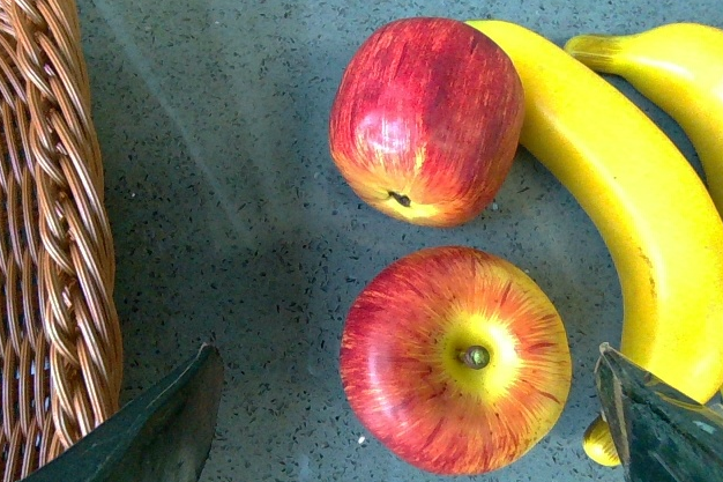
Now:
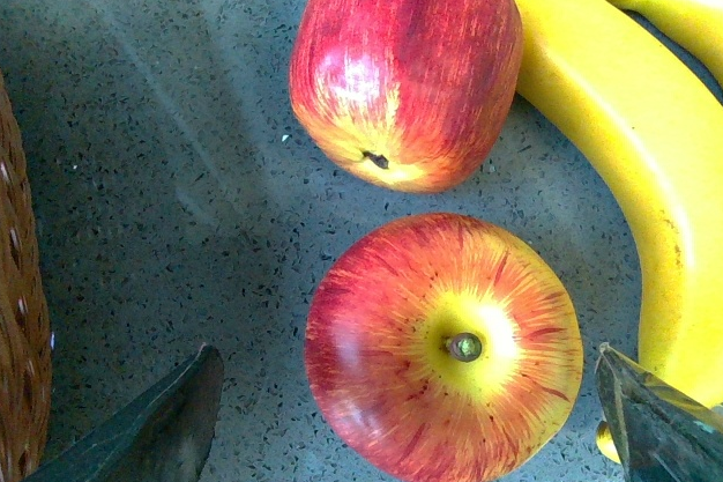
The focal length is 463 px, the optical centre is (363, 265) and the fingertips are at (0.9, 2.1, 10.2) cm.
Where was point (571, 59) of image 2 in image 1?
[563, 118]
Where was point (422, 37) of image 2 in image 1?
[445, 106]
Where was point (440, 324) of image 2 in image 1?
[456, 337]
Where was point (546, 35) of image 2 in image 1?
[543, 97]
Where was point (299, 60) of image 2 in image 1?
[341, 117]
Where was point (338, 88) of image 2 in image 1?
[376, 143]
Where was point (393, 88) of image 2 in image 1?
[421, 146]
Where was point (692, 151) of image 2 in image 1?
[663, 199]
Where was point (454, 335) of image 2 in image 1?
[467, 347]
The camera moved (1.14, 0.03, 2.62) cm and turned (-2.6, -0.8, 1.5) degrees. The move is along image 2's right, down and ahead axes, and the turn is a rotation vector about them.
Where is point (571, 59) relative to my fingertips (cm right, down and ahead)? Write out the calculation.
Match in image 1: (563, 118)
Lens distortion: small
Corrected for the turn = (563, 118) rotated by (2.6, 0.8, -1.5) degrees = (570, 88)
Shift in y = 88 − 59 = 29 px
Pixels from centre = 88 − 265 = -177 px
Depth = (focal length × move down − pixels from centre × move ahead) / shift = (463 × 0.03 − (-177) × 2.62) / 29 = (13.89 − (-463.74)) / 29 = 477.63 / 29 = 16.5 cm
Right of the camera = (x − centre x) × depth / focal length = (571 − 363) × 16.5 / 463 = 7.4 cm
Down from the camera = (y − centre y) × depth / focal length = (59 − 265) × 16.5 / 463 = -7.3 cm
From the fingertips = (right, down, depth) − fingertips = (7.4, -7.3, 16.5) − (0.9, 2.1, 10.2) = (6.5, -9.4, 6.3) cm
If I closed now, would that point be between the fingertips? no
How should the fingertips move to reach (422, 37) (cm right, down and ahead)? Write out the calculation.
Match in image 1: (445, 106)
Lens distortion: small
Corrected for the turn = (445, 106) rotated by (2.6, 0.8, -1.5) degrees = (449, 79)
Shift in y = 79 − 37 = 42 px
Pixels from centre = 79 − 265 = -186 px
Depth = (focal length × move down − pixels from centre × move ahead) / shift = (463 × 0.03 − (-186) × 2.62) / 42 = (13.89 − (-487.32)) / 42 = 501.21 / 42 = 11.9 cm
Right of the camera = (x − centre x) × depth / focal length = (422 − 363) × 11.9 / 463 = 1.5 cm
Down from the camera = (y − centre y) × depth / focal length = (37 − 265) × 11.9 / 463 = -5.9 cm
From the fingertips = (right, down, depth) − fingertips = (1.5, -5.9, 11.9) − (0.9, 2.1, 10.2) = (0.6, -8.0, 1.7) cm
If I closed now, would that point be between the fingertips? no
